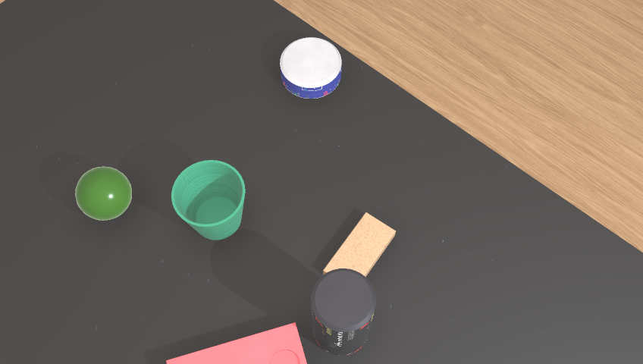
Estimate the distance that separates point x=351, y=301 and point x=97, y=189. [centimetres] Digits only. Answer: 33.8
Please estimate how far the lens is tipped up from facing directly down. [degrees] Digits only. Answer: 26
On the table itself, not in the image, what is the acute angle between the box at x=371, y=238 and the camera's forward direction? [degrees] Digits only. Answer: 36
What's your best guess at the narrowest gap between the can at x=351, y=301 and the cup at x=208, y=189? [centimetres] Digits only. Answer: 13.3
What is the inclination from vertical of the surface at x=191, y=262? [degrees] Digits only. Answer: 90
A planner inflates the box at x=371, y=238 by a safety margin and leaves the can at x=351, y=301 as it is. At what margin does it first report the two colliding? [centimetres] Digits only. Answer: 0.9
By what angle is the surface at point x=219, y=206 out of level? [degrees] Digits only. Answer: 0
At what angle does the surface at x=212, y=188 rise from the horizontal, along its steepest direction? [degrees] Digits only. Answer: 80
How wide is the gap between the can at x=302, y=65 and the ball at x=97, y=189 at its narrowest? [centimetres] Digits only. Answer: 24.8
